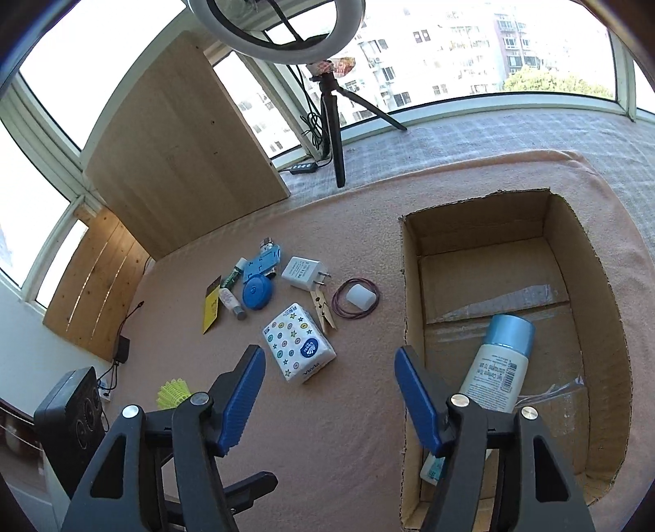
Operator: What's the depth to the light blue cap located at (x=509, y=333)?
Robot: Its depth is about 15.7 cm.
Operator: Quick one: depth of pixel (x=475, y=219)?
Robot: The camera is 20.9 cm from pixel (x=475, y=219).
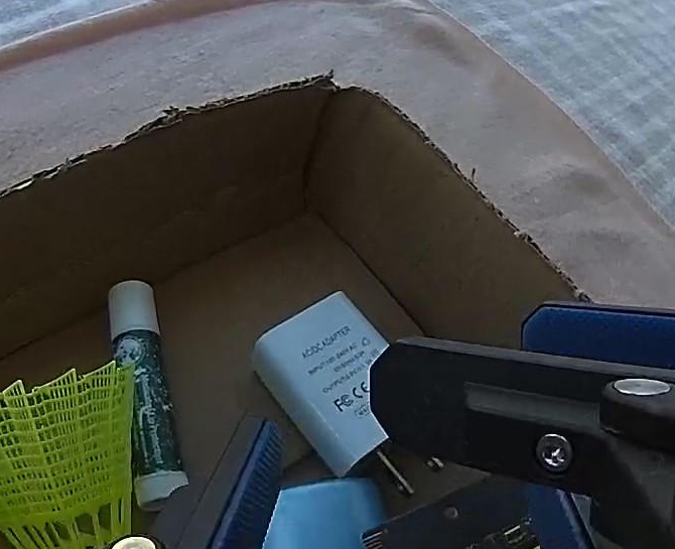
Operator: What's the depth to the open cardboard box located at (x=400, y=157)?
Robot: Its depth is about 20.2 cm.
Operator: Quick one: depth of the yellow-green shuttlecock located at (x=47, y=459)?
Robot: The camera is 12.3 cm from the yellow-green shuttlecock located at (x=47, y=459).
